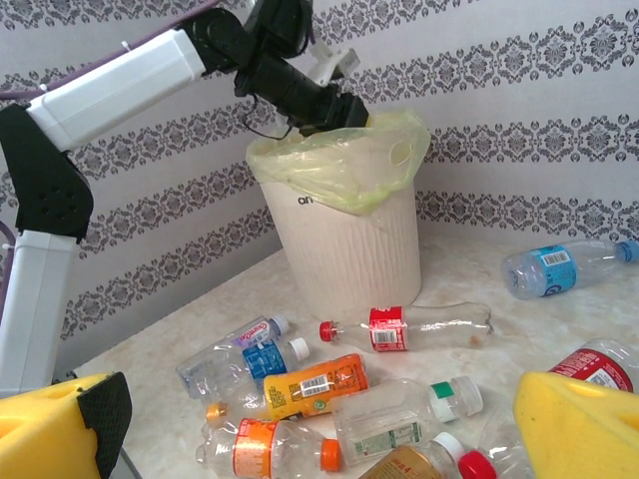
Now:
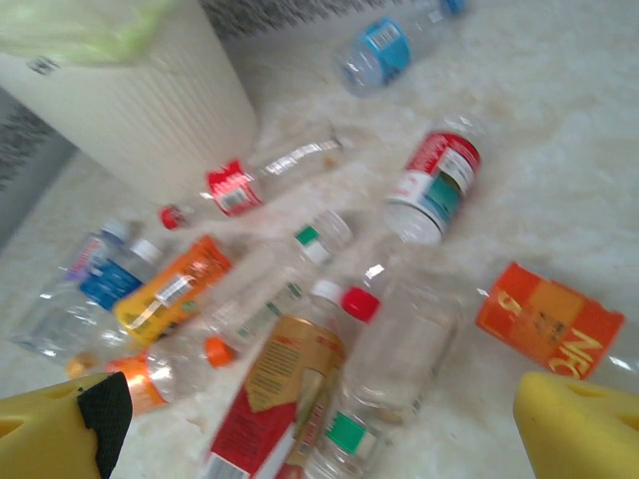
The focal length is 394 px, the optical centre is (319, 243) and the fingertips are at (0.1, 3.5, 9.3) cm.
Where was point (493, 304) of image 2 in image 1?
out of view
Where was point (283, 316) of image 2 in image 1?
[403, 447]
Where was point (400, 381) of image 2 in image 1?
out of view
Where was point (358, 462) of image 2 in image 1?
out of view
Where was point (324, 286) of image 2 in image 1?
[448, 439]
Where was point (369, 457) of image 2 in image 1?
out of view
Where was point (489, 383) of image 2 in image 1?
out of view
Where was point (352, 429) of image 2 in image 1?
out of view
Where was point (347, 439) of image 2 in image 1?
out of view
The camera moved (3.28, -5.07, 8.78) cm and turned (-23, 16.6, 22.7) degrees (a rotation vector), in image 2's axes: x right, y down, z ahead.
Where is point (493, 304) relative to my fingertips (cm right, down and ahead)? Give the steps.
Match in image 1: out of view, so can't triangulate
Estimated depth ~ 27.4 cm
Right of the camera = (x - centre x) * depth / focal length = (493 - 319) * 27.4 / 394 = 12.1 cm
Down from the camera = (y - centre y) * depth / focal length = (304 - 243) * 27.4 / 394 = 4.2 cm
Offset = (right, down, depth) - fingertips = (12.1, 4.2, 27.4) - (0.1, 3.5, 9.3) = (12.0, 0.7, 18.1) cm
Would the fingertips close on that exact spot? no
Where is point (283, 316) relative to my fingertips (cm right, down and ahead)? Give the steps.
Match in image 1: (403, 447)
Lens distortion: small
With the camera's turn undone = (403, 447) rotated by (23, -16.6, -22.7) degrees = (320, 253)
Shift in y = 253 - 316 = -63 px
Pixels from centre = 253 - 243 = 10 px
Depth = (focal length * move down - pixels from centre * move ahead) / shift = (394 * (-5.07) - 10 * 8.78) / (-63) = (-1997.58 - 87.8) / (-63) = -2085.38 / (-63) = 33.1 cm
Right of the camera = (x - centre x) * depth / focal length = (283 - 319) * 33.1 / 394 = -3.0 cm
Down from the camera = (y - centre y) * depth / focal length = (316 - 243) * 33.1 / 394 = 6.1 cm
Offset = (right, down, depth) - fingertips = (-3.0, 6.1, 33.1) - (0.1, 3.5, 9.3) = (-3.1, 2.6, 23.8) cm
Would the fingertips close on that exact spot? no
